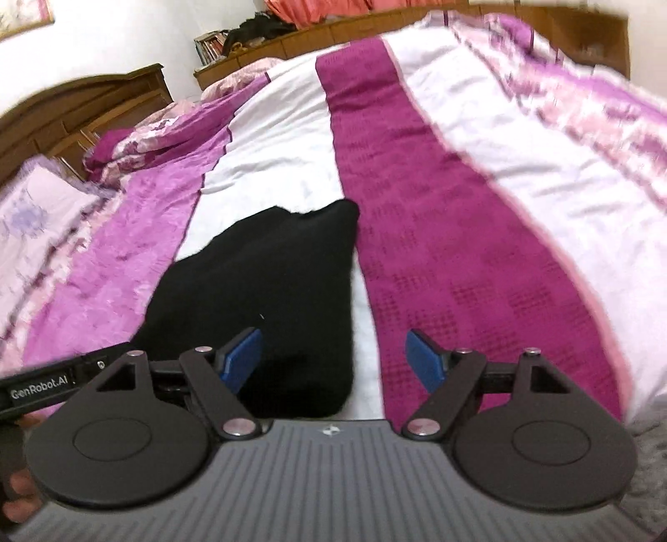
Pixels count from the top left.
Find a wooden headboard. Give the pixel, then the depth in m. <84, 113>, 1.134 m
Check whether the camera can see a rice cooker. No.
